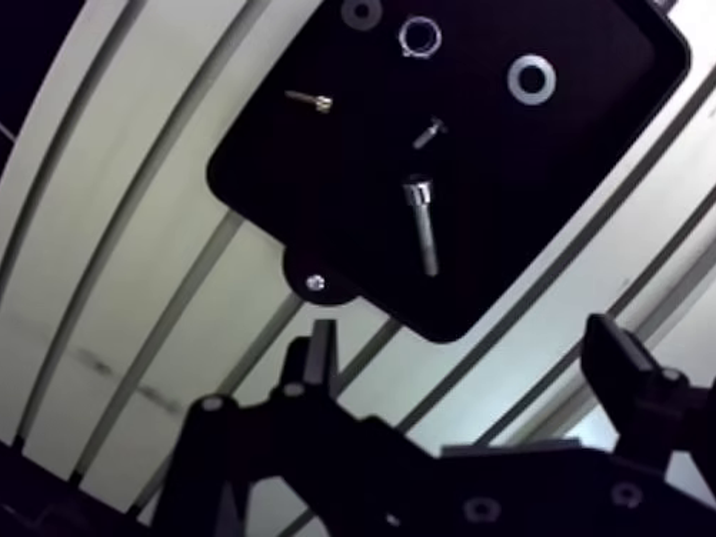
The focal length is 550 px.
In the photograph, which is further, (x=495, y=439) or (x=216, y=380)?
(x=495, y=439)

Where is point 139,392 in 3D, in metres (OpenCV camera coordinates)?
(-0.132, 0.074, 0.307)

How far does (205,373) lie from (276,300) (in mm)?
65

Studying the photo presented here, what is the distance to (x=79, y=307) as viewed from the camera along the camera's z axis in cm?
28.9

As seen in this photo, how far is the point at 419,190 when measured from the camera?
9.61 inches

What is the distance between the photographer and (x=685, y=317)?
0.282 meters

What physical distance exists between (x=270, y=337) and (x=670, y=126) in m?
0.247

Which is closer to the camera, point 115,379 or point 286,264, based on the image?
point 286,264

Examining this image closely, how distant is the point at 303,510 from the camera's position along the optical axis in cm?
35.2

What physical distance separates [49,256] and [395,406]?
0.216 m

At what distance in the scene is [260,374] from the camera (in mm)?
305

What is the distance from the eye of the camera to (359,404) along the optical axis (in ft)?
1.023

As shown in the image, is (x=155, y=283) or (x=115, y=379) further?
(x=115, y=379)

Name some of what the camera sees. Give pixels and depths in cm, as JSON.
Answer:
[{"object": "hex nut", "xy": [419, 37], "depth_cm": 22.5}, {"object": "black tray", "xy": [559, 186], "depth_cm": 25.5}]

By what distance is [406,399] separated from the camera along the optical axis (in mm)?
311

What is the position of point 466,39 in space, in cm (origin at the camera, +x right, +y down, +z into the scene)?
(4.9, -10.3, 22.8)

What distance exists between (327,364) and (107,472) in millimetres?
283

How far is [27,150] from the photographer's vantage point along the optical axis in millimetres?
245
